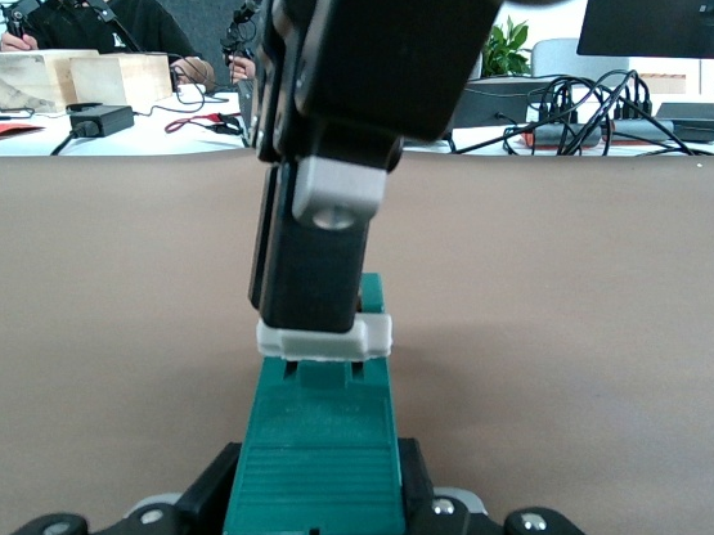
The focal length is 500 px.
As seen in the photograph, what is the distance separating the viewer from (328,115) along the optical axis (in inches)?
4.08

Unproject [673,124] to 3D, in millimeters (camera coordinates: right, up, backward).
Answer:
(451, 204, -713)

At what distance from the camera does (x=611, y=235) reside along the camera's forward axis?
0.354 m

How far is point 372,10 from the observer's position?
0.313 ft

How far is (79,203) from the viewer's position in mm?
412

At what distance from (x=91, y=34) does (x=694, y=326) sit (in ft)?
5.344

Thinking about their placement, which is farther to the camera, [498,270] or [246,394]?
[498,270]

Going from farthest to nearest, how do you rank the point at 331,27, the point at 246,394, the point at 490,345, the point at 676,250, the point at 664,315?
the point at 676,250 > the point at 664,315 > the point at 490,345 > the point at 246,394 > the point at 331,27

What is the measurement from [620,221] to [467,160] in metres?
0.212

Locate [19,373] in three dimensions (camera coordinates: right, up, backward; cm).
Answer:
(-14.2, -4.5, -20.6)

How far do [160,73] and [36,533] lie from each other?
1.103m

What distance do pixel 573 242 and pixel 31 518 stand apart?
12.86 inches

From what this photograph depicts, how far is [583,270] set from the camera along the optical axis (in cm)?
30.1

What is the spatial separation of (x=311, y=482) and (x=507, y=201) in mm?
350

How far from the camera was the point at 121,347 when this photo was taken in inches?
8.82

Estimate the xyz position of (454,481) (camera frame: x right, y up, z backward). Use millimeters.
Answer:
(31, -69, -158)

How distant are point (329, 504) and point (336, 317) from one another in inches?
1.81

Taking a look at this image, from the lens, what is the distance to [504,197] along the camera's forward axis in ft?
1.427

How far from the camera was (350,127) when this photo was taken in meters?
0.108

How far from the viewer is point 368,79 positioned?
0.331ft

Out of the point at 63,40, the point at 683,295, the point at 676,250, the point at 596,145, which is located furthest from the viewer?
the point at 63,40

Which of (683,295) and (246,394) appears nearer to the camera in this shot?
(246,394)

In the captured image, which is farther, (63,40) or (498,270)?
(63,40)
